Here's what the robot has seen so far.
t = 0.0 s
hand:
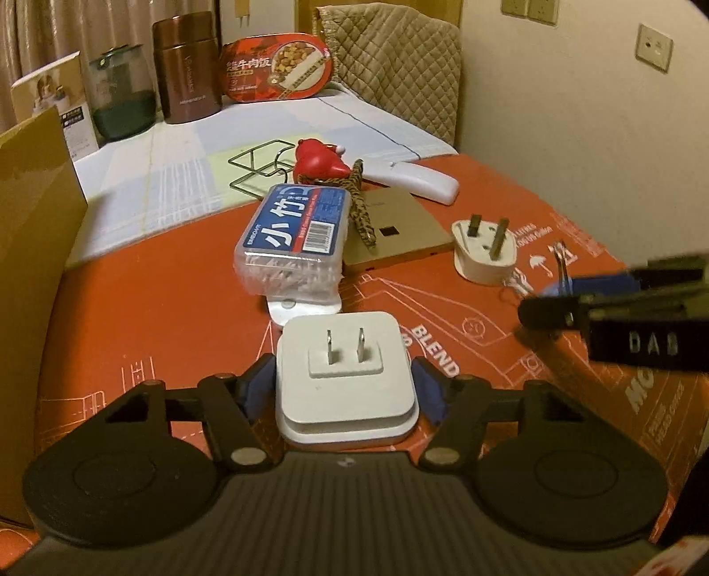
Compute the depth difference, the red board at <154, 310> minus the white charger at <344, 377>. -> by 6.3 cm
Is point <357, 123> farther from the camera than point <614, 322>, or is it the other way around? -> Point <357, 123>, I'd say.
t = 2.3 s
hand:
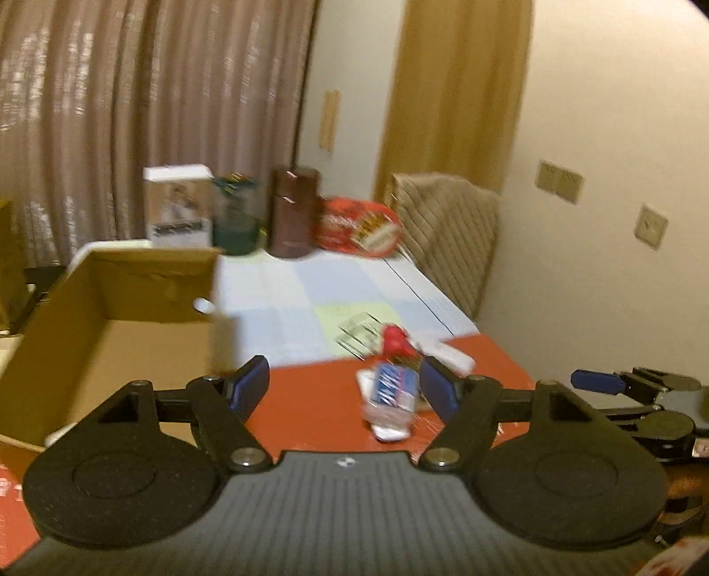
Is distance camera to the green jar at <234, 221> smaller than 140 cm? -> Yes.
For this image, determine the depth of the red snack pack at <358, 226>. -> Around 76.7 cm.
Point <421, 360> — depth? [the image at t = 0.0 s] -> Looks like 13.2 cm.
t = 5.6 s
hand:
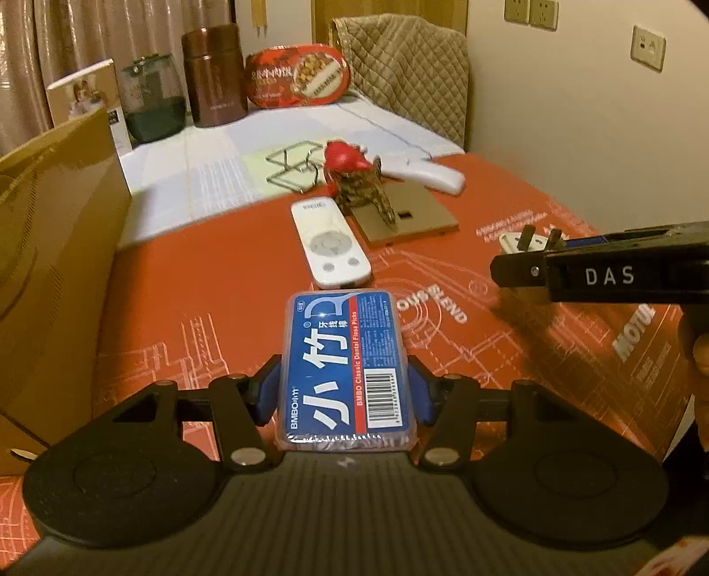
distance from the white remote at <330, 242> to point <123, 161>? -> Straight line: 46.2 cm.
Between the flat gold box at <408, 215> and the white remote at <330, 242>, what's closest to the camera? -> The white remote is in front.
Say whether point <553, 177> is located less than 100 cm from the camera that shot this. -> Yes.
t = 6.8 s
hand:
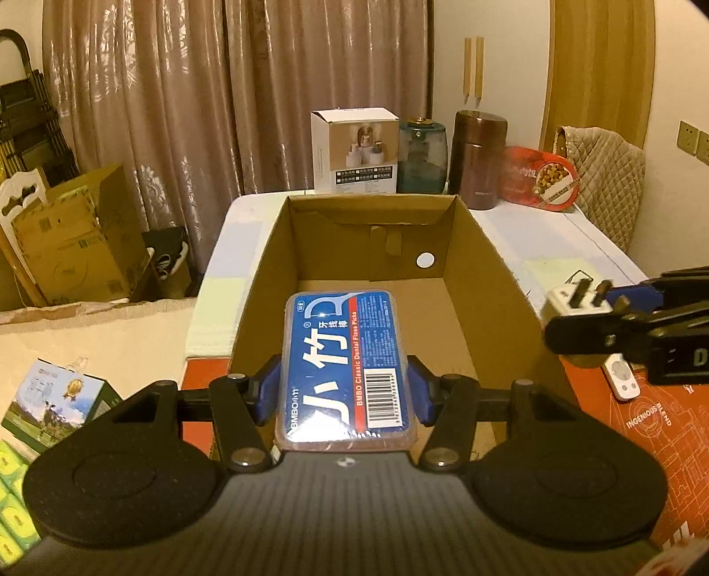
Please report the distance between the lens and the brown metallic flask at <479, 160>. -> Approximately 58.1 cm.
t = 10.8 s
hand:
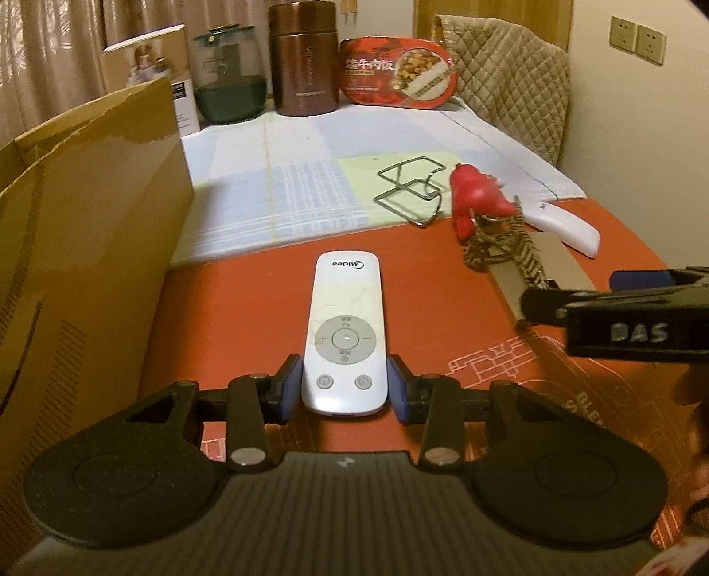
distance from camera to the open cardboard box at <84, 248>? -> Somewhere near 11.8 cm.
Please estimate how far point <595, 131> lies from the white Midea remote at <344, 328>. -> Just about 92.2 cm.
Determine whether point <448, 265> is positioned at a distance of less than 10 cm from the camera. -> No.
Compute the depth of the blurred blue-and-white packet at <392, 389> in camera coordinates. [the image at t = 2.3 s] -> Looks like 37.0 cm.
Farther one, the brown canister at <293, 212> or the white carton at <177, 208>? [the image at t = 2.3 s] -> The brown canister is more distant.
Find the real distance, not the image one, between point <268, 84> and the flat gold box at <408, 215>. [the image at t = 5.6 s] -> 46.6 cm
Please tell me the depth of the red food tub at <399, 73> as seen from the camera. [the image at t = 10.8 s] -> About 47.5 cm from the camera.
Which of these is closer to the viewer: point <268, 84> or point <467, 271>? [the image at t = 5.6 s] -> Should be point <467, 271>.
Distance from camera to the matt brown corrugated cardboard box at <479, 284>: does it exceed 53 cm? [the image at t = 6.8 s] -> No.
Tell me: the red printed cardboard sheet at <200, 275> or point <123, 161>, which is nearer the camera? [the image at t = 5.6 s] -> Looks like the red printed cardboard sheet at <200, 275>.
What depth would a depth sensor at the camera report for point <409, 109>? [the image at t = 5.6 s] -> Its depth is about 75.9 cm.
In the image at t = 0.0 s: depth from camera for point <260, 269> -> 16.8 cm from the camera.
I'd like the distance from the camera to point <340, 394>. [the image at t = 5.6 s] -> Roughly 11.9 cm.
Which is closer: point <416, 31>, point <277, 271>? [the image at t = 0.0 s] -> Should be point <277, 271>.
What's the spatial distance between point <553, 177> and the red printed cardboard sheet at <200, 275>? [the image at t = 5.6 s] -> 88.4 cm
